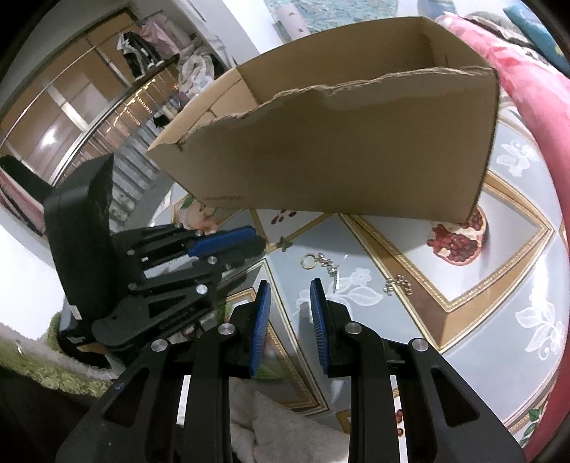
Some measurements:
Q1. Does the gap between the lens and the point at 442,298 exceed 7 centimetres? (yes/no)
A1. Yes.

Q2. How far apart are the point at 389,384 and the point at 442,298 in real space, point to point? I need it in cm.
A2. About 8.9 centimetres.

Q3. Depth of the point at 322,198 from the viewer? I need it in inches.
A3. About 6.6 inches.

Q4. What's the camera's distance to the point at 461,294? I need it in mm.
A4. About 103 millimetres.

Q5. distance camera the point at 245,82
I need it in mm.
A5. About 299 millimetres.

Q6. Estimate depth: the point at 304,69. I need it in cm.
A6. About 25.2 centimetres.

